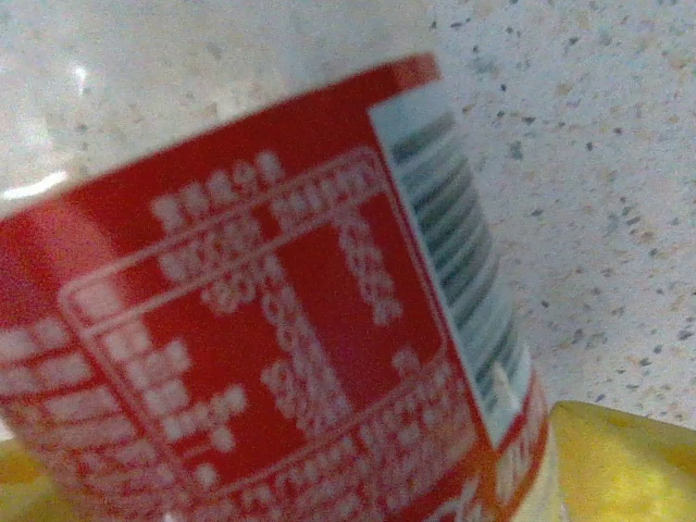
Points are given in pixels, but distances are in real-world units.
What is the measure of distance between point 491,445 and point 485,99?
0.218 ft

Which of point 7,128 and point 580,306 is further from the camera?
point 580,306

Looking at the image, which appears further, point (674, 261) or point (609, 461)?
point (674, 261)

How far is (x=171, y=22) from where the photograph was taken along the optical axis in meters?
0.08

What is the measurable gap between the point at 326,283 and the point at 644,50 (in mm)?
88

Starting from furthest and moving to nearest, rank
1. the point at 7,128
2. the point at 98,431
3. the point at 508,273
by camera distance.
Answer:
the point at 508,273 > the point at 7,128 > the point at 98,431

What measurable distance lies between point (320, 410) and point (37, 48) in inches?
3.19

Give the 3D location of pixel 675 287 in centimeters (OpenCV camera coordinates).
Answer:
(8.2, 0.6, 10.6)

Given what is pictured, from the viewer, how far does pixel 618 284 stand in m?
0.10

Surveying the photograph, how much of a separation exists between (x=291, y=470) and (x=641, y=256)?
0.316 ft

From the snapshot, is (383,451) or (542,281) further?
(542,281)

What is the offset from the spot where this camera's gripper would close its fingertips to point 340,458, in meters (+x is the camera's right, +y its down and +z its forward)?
(-0.002, -0.010, -0.039)

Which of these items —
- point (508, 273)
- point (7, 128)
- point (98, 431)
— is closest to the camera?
point (98, 431)

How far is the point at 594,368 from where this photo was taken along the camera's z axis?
0.335 feet

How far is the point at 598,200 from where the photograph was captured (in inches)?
3.82

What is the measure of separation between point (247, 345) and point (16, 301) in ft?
0.09

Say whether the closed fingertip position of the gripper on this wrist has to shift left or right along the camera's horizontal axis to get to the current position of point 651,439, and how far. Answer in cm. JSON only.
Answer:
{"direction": "right", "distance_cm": 5.0}

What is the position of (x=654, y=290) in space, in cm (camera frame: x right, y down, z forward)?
(7.6, 0.6, 10.5)

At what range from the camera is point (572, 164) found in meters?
0.09

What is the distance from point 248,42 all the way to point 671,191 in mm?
100

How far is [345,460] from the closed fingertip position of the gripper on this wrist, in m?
0.04

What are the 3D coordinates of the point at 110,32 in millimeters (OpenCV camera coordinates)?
(-43, -42, 76)

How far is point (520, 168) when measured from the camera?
0.09 meters

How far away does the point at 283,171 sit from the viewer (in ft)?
0.17

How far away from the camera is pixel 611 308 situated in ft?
0.34

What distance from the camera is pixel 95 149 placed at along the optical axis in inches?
3.31
